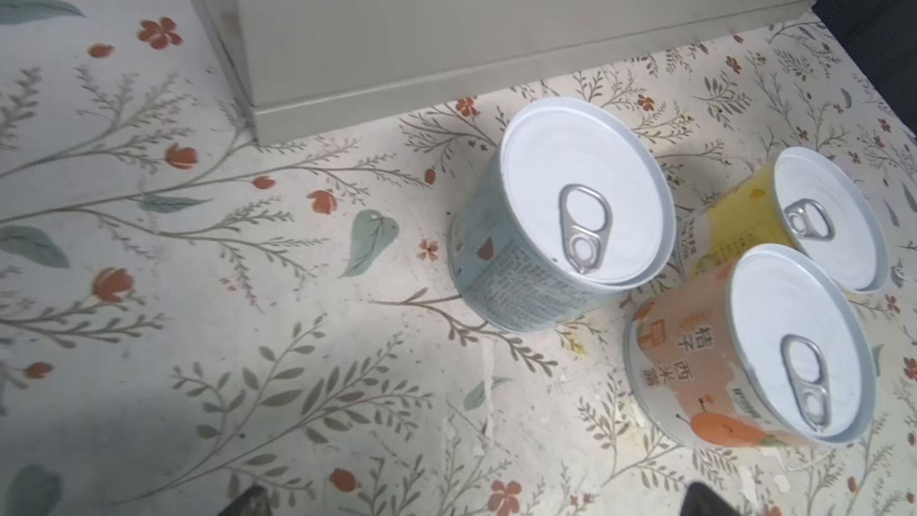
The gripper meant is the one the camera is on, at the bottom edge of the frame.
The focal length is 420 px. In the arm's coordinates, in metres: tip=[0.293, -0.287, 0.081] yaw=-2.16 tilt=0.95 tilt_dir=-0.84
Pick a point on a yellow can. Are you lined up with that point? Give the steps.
Yellow can: pixel (799, 206)
Where the gripper would land if lowered straight down: (409, 500)
Gap right in the image ≈ 0.170 m
Gap up in the image ≈ 0.117 m
Image right, in the arm's axes = (cos(yaw), sin(yaw)) = (cos(-2.16), sin(-2.16)) = (-0.556, -0.831)
Image up, in the arm's axes = (-sin(yaw), cos(yaw)) = (0.831, -0.556)
Move = gap right · image right + gap up · image up = 0.170 · (-0.556, -0.831) + 0.117 · (0.831, -0.556) = (0.003, -0.206) m
Goal = tip + move = (0.293, -0.287) + (0.003, -0.206) = (0.296, -0.493) m
Length of the move = √(0.003² + (-0.206)²) = 0.206 m
Lined up (within 0.02 m)? 0.206 ≥ 0.02, so no
